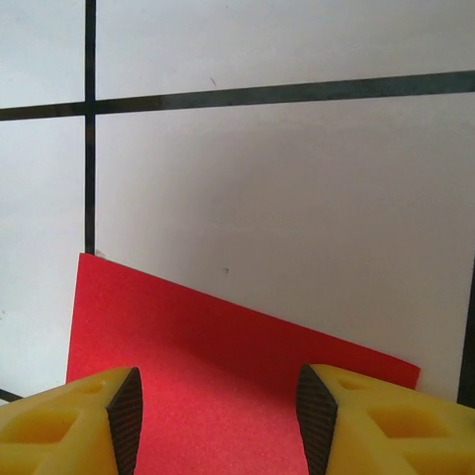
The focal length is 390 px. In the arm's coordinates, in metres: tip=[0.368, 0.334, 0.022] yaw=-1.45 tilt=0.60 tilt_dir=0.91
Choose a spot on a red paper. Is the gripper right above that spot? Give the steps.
Red paper: at (193, 346)
Where the gripper would land: (236, 372)
Offset right in the image ~ -0.012 m
Offset up in the image ~ 0.006 m
Image right, in the arm's axes = (cos(yaw), sin(yaw)) = (cos(-1.45), sin(-1.45)) = (0.121, -0.993)
Image up, in the arm's axes = (-sin(yaw), cos(yaw)) = (0.993, 0.121)
Move = offset right * image right + offset up * image up = -0.012 * (0.121, -0.993) + 0.006 * (0.993, 0.121) = (0.005, 0.013) m
Goal = tip + move = (0.368, 0.334) + (0.005, 0.013) = (0.373, 0.347) m
Length of the move = sqrt(0.005**2 + 0.013**2) = 0.014 m
Lined up (within 0.02 m)? 0.014 < 0.02, so yes
